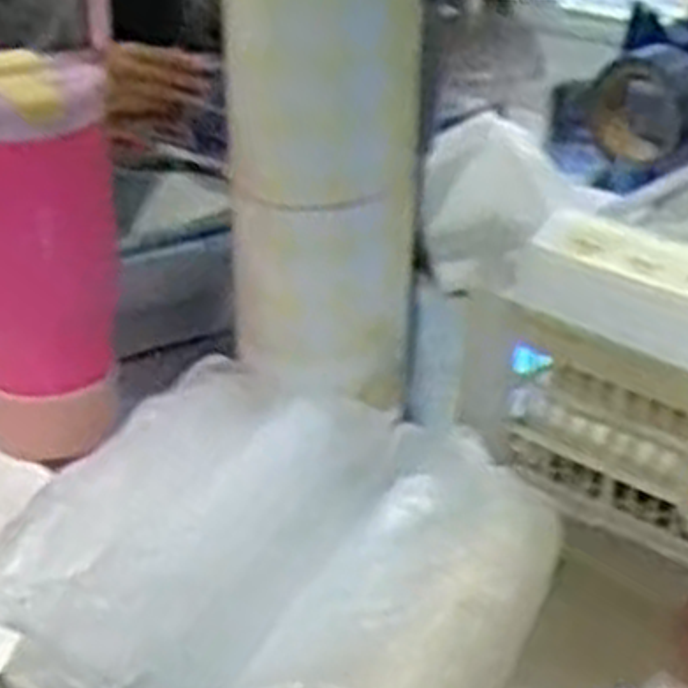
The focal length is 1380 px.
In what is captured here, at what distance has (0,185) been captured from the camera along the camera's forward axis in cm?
72.0

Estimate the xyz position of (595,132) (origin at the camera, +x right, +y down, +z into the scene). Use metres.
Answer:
(0.224, -0.186, 1.278)

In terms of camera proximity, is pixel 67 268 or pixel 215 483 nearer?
pixel 215 483

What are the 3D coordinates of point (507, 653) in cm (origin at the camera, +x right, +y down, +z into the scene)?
(7.3, 13.7, 60.5)

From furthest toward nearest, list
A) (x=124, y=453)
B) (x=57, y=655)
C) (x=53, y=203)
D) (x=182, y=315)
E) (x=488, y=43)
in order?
(x=488, y=43) > (x=182, y=315) > (x=53, y=203) > (x=124, y=453) > (x=57, y=655)

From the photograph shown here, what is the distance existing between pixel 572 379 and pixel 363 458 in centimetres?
12.0

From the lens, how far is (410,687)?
1.793ft

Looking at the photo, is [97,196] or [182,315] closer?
[97,196]

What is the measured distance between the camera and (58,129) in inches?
28.75

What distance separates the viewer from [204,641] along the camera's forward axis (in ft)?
1.869

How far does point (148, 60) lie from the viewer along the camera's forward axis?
1351 millimetres

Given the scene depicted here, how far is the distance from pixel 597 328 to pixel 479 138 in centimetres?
42.8

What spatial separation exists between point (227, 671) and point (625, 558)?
276 mm

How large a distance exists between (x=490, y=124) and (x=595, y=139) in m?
0.176

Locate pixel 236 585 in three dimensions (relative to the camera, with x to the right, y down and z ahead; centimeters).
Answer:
(-4.8, 10.7, 60.2)

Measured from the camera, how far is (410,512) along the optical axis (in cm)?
66.8

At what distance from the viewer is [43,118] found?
2.376 feet

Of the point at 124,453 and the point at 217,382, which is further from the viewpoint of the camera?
the point at 217,382

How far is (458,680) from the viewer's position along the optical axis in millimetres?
568

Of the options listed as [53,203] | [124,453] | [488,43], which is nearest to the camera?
[124,453]

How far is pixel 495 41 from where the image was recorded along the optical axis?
203.3 centimetres

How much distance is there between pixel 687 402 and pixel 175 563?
0.884ft

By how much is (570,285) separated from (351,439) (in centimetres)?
13.8
